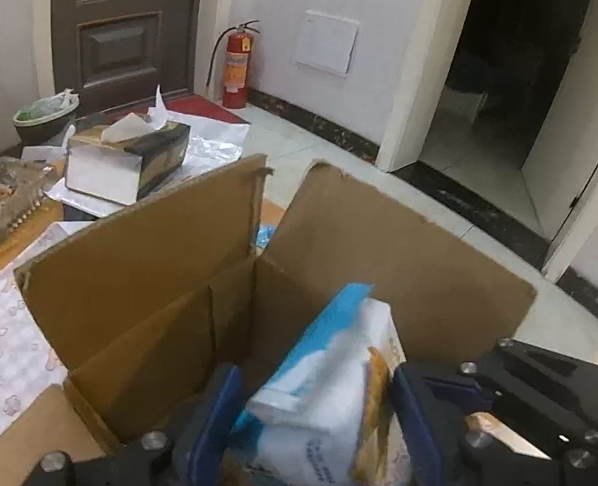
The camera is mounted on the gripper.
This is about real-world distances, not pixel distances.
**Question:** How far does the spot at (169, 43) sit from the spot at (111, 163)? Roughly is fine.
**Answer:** Approx. 195 centimetres.

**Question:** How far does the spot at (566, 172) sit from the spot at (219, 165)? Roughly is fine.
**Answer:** Approx. 171 centimetres.

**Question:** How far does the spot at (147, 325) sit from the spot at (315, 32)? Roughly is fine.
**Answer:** Approx. 173 centimetres.

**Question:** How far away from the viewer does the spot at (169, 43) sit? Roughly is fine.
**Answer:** Approx. 182 centimetres.

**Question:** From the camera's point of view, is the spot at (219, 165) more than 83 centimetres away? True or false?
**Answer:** False.

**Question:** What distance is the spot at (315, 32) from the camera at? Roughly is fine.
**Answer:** Approx. 153 centimetres.

